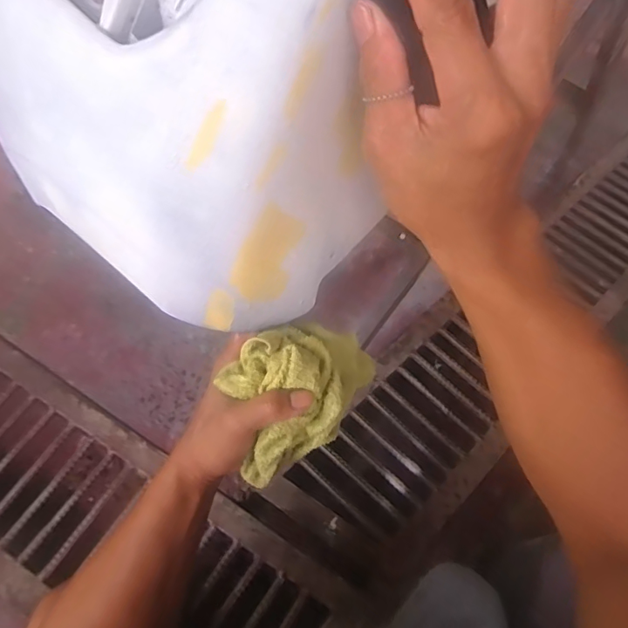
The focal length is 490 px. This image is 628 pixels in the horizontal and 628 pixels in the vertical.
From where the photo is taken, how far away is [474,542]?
932 millimetres

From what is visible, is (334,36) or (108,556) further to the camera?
(108,556)

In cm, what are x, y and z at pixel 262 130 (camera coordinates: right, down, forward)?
(-2.7, -9.6, 25.5)

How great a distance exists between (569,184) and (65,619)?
1.485 meters

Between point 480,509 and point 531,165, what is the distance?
0.942 m

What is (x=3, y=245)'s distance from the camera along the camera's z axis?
117.8 centimetres

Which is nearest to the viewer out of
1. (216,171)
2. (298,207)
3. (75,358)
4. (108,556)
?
(216,171)

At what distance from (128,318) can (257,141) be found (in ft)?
3.131

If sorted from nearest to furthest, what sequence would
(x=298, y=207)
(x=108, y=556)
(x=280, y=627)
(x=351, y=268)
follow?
(x=298, y=207)
(x=108, y=556)
(x=280, y=627)
(x=351, y=268)

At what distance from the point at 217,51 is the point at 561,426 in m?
0.278

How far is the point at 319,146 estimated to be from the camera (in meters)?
0.276

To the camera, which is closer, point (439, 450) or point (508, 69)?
point (508, 69)

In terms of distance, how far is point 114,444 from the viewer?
37.83 inches

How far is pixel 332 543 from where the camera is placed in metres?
0.906

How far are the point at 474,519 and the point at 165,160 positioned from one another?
0.905m

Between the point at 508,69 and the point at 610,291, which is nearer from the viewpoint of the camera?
the point at 508,69

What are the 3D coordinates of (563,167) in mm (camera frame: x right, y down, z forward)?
(703, -415, 1383)

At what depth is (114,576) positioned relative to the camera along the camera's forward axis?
0.370m

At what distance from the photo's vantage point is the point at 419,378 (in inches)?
43.01

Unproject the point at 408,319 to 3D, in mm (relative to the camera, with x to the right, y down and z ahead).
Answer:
(217, 13, 1126)

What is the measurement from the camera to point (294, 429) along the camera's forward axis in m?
0.365

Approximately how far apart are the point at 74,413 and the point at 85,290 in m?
0.313

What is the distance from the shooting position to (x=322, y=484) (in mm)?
943
